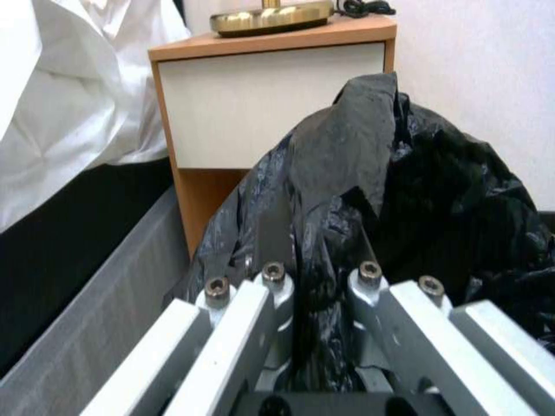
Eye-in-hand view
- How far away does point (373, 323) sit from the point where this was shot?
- The camera is 92 mm from point (373, 323).
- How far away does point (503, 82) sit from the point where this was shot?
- The camera is 640 mm from point (503, 82).
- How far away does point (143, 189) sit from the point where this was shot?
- The camera is 574 mm from point (143, 189).
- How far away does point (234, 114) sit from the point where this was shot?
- The camera is 458 mm from point (234, 114).
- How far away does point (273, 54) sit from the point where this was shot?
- The camera is 407 mm from point (273, 54).
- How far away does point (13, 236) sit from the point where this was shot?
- The camera is 347 mm from point (13, 236).
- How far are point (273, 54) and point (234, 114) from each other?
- 97 mm
